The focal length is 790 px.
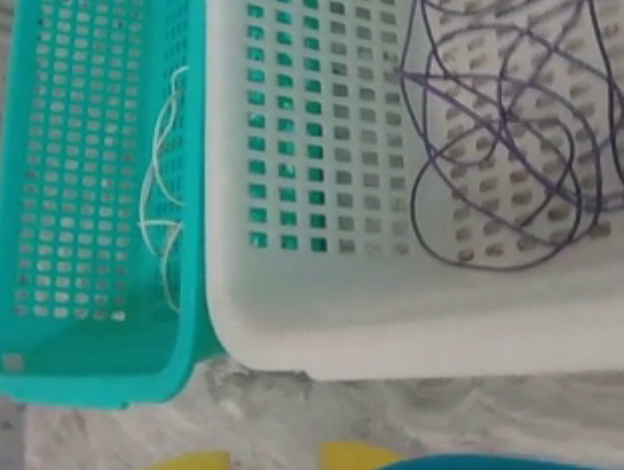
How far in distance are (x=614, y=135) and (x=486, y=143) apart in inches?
2.41

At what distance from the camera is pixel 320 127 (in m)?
0.349

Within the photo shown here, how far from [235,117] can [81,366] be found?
0.633 ft

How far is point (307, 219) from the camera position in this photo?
1.099ft

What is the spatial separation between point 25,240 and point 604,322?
43.1 centimetres

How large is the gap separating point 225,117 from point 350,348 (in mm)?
124

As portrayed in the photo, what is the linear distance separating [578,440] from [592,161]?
0.346ft

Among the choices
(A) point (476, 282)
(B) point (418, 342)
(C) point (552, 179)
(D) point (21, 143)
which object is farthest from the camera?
(D) point (21, 143)

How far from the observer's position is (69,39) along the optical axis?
22.32 inches

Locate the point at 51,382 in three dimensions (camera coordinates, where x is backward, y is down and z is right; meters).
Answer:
(-0.424, 0.080, -0.142)

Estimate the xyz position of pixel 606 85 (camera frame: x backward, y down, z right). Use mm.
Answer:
(-303, -58, 113)

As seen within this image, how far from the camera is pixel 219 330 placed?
1.003ft

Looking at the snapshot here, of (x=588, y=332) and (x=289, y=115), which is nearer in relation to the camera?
(x=588, y=332)

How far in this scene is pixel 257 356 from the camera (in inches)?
11.40

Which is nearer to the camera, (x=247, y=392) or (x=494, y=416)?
(x=494, y=416)

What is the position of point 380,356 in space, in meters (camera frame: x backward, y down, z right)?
(-0.242, 0.036, 0.020)

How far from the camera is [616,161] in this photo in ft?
0.970

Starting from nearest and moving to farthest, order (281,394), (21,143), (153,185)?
(281,394) → (21,143) → (153,185)

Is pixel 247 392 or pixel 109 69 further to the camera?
pixel 109 69

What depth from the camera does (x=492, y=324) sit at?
0.699 feet

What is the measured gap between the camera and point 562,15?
1.054 feet

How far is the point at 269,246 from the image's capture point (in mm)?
323

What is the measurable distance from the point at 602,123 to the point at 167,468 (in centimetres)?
26.0
